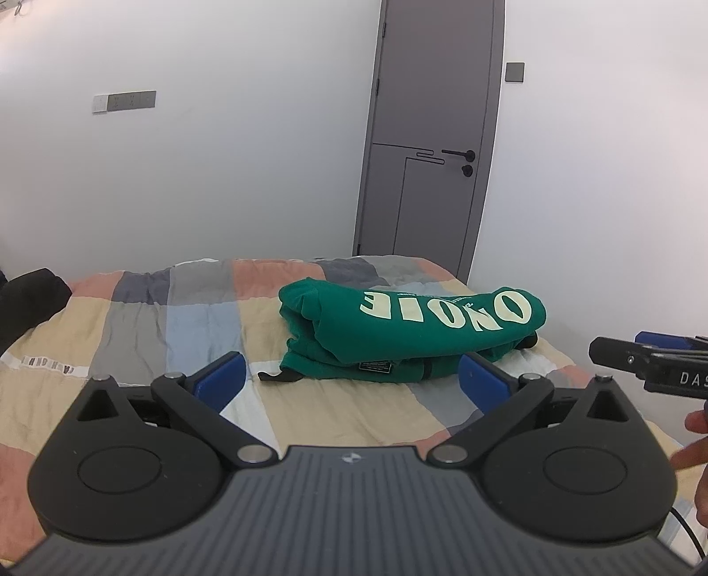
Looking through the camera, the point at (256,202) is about 1.80 meters away.
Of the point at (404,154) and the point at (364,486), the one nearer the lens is the point at (364,486).
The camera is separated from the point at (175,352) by 0.52 meters.
